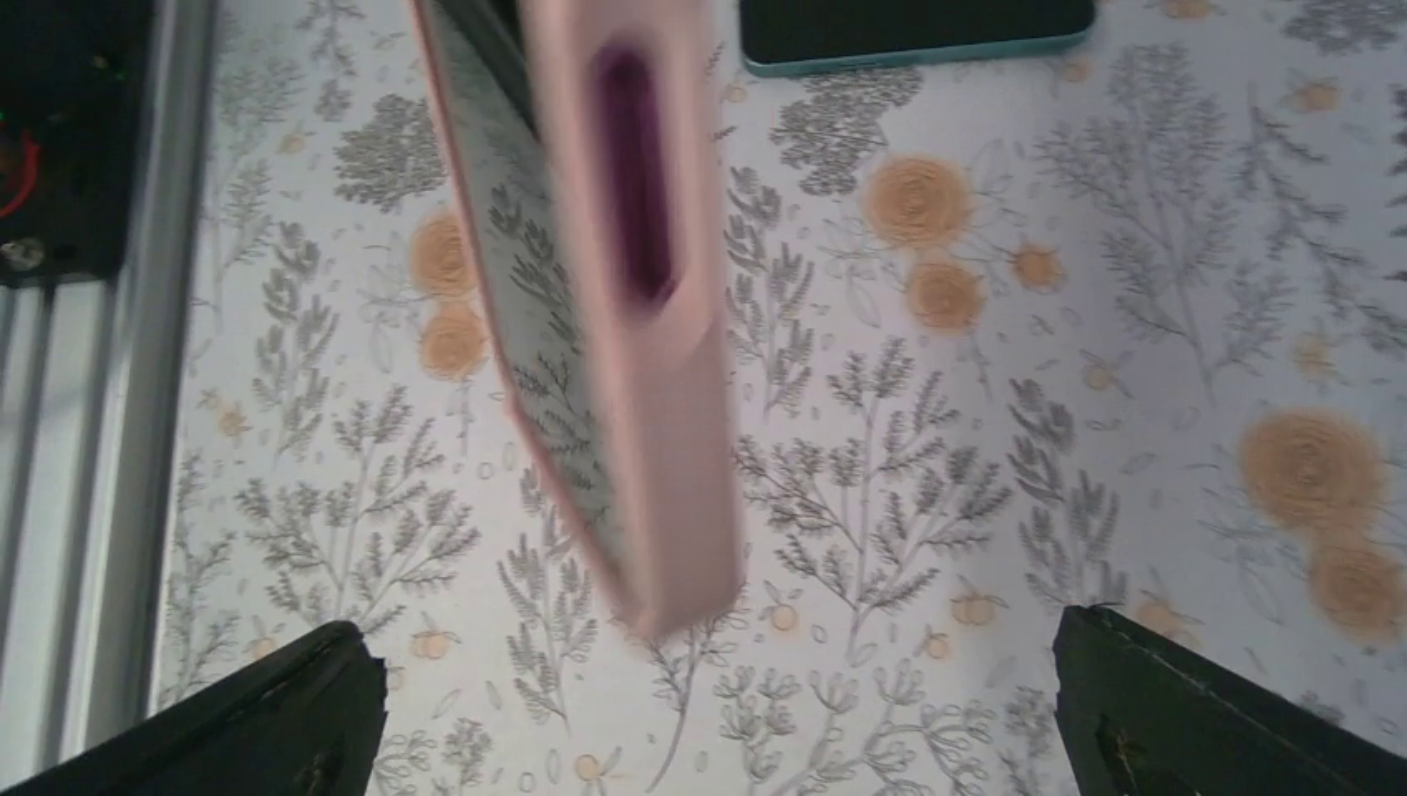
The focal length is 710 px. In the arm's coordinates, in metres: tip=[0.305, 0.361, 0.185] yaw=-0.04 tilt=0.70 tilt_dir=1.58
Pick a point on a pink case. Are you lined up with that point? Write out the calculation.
Pink case: at (639, 315)
Going straight down, the gripper lands at: (748, 614)
Error right in the image ≈ -0.003 m
Error up in the image ≈ 0.029 m
Image right, in the arm's axes = (cos(yaw), sin(yaw)) = (cos(-0.04), sin(-0.04)) = (0.999, -0.040)
Image up, in the arm's axes = (-sin(yaw), cos(yaw)) = (0.040, 0.999)
Move = error right · image right + error up · image up = -0.003 · (0.999, -0.040) + 0.029 · (0.040, 0.999) = (-0.002, 0.029) m
Goal = tip + move = (0.305, 0.361) + (-0.002, 0.029) = (0.303, 0.390) m
Distance to move = √((-0.002)² + 0.029²) = 0.029 m
Lined up (within 0.02 m)? 0.029 ≥ 0.02, so no
